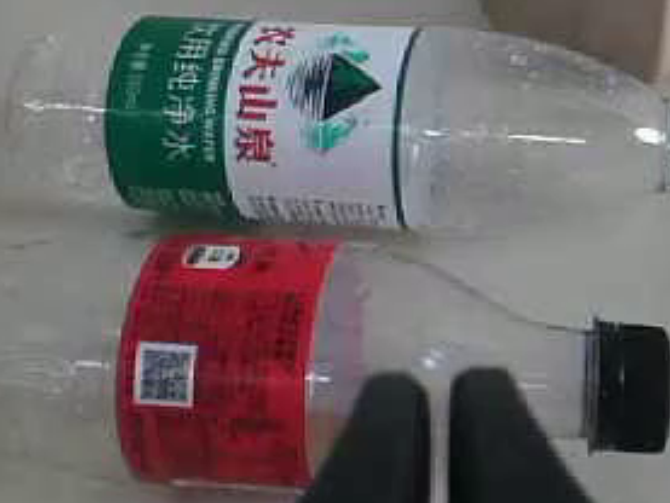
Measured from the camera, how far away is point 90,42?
38.7cm

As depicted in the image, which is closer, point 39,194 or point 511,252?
point 511,252

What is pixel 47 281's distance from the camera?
32.0cm

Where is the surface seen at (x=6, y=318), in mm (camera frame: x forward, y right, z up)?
(320, -84, -16)

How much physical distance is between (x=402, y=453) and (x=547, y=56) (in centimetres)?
27.3

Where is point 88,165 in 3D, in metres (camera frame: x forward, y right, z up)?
(0.384, -0.077, 0.027)

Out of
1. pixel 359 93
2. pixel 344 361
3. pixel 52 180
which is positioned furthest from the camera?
pixel 52 180

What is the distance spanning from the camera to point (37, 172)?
40.1cm

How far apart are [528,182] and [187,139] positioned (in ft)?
0.344

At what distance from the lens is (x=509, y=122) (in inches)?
13.93

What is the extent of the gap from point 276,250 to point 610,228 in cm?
12.7

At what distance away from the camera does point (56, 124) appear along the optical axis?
1.262 feet

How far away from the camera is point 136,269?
0.999ft

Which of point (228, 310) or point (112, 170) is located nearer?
point (228, 310)

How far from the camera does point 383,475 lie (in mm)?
96

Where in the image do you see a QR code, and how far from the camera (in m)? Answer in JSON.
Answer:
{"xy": [165, 376], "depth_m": 0.289}

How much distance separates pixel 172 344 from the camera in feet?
0.950

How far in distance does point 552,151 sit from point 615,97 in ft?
0.082
